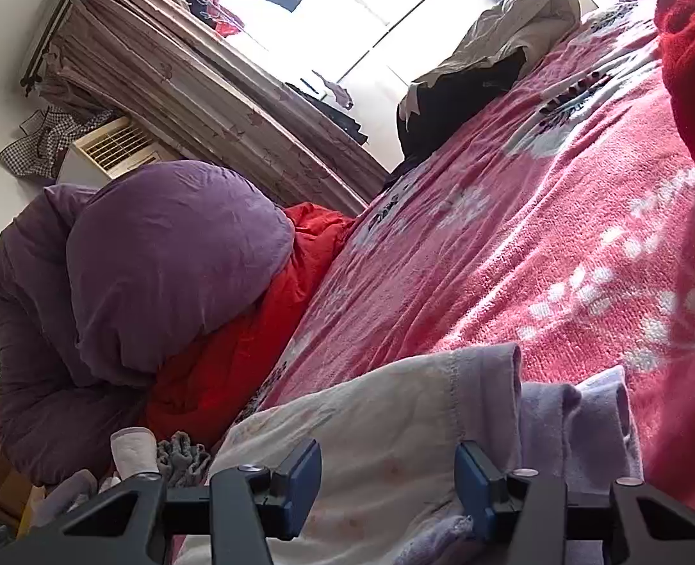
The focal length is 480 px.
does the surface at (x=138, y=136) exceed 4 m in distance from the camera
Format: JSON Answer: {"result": false}
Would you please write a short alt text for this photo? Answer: A tilted view from a gripper camera shows folded fabric on a pink patterned blanket, with bunched bedding and curtains beyond.
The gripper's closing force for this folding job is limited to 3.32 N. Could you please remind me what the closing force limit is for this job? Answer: The closing force limit for this job is 3.32 N.
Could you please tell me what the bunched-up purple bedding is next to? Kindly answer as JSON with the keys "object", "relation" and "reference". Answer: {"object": "purple bedding", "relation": "next to", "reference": "red bedding"}
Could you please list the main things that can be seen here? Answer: In view are two gripper jaws, a folded pale cloth, a pink patterned blanket, purple and red bedding, curtains, a bright window and some clothes.
